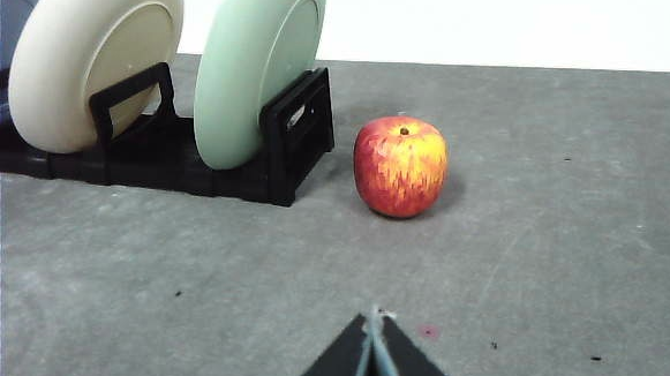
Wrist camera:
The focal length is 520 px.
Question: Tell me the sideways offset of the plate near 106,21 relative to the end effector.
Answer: 19.6 centimetres left.

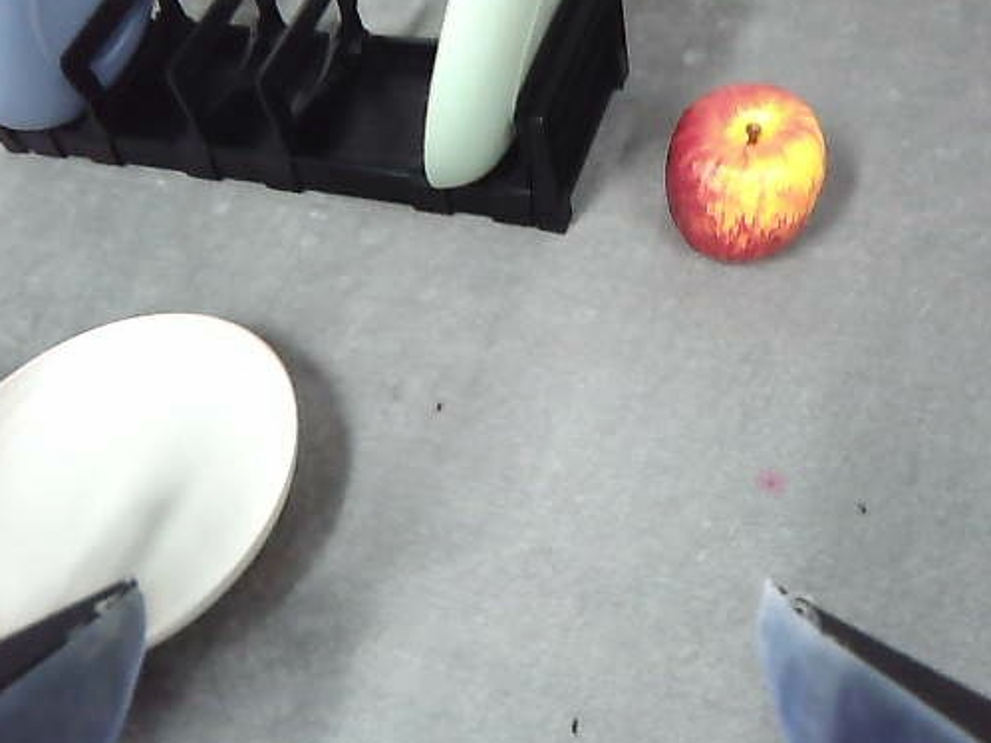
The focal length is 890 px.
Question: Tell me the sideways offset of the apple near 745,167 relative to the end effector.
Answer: 11.8 centimetres right.

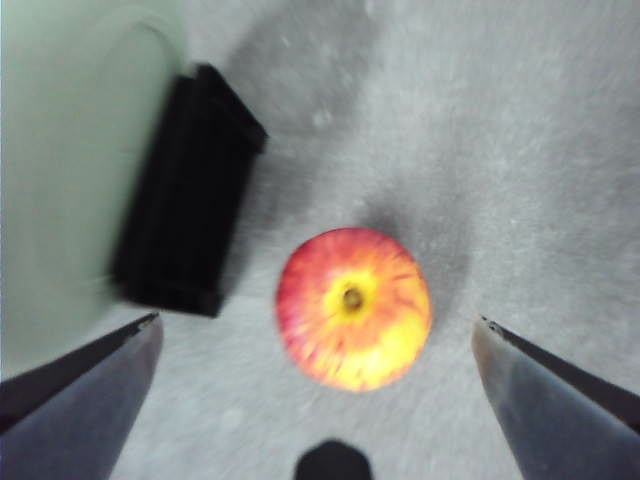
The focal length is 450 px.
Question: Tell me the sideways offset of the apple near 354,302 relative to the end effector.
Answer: 1.1 centimetres right.

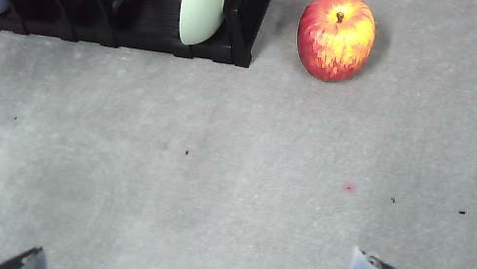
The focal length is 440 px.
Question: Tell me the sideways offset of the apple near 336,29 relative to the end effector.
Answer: 11.3 centimetres right.

